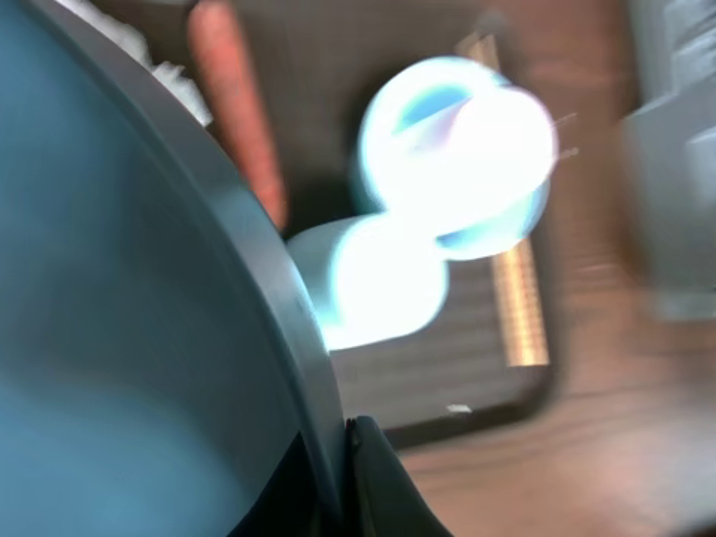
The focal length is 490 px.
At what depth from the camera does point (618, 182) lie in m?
0.42

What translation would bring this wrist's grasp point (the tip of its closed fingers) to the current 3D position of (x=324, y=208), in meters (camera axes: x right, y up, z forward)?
(-0.016, 0.072, 0.210)

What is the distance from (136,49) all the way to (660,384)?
0.46 meters

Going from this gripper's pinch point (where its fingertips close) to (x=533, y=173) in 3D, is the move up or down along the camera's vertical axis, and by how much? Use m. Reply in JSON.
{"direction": "up", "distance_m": 0.085}

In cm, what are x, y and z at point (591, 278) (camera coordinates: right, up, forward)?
(18.5, -0.8, 39.2)

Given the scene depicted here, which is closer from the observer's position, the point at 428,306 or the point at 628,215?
the point at 428,306

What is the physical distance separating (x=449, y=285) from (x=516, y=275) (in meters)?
0.06

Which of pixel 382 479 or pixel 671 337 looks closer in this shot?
pixel 382 479

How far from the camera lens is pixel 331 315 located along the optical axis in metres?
0.22

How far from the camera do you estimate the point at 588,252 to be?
394mm

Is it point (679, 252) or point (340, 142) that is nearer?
point (340, 142)

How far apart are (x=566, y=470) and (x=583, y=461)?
0.02 meters

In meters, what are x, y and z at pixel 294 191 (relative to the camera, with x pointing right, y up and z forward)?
(-0.040, 0.047, 0.299)

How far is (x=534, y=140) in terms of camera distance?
26.0cm

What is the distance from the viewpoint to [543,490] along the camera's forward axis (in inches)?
13.75

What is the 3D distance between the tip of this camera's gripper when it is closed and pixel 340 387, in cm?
20.5

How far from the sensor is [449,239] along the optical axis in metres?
0.31

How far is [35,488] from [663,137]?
1.499 ft

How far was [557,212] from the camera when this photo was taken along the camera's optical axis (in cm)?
38.6

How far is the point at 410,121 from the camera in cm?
29.4

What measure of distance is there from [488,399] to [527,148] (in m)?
0.17

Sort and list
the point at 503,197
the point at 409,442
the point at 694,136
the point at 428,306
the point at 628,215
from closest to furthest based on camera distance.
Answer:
the point at 428,306 < the point at 503,197 < the point at 409,442 < the point at 694,136 < the point at 628,215

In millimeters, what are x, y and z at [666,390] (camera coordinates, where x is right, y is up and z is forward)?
(254, -101, 409)

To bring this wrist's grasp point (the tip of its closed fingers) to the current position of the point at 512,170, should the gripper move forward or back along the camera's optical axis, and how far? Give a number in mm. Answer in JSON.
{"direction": "forward", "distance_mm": 163}

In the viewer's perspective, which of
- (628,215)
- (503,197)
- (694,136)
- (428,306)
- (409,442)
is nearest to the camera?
(428,306)

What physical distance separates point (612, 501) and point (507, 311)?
0.556ft

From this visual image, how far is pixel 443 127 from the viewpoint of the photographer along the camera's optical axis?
25.6 cm
